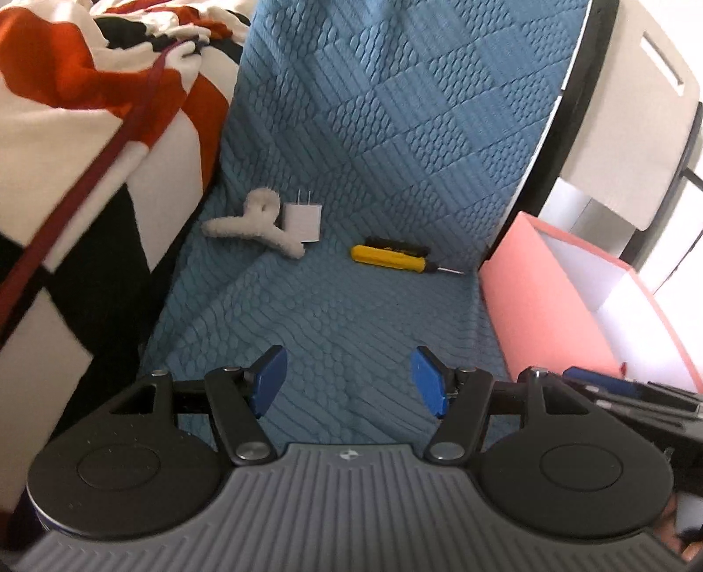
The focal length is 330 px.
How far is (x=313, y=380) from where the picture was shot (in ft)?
0.837

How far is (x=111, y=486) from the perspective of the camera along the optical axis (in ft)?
0.130

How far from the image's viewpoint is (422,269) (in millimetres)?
405

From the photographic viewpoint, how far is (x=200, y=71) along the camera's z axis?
315mm

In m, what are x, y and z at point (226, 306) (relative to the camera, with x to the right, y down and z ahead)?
(-0.107, 0.029, 0.280)

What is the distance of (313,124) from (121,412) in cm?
32.7

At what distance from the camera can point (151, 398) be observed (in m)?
0.079

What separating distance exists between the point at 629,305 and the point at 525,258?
298 millimetres

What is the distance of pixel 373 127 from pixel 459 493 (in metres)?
0.345

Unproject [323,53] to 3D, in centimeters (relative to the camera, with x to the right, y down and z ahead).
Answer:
(-2.5, -22.9, 28.8)

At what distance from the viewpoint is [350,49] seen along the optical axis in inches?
11.26

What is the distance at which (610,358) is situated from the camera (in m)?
0.197

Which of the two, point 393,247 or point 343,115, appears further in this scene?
point 393,247

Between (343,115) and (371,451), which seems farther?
(343,115)

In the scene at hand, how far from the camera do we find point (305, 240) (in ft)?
1.201

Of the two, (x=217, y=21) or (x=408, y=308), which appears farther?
(x=217, y=21)

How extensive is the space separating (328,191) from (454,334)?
21.1cm
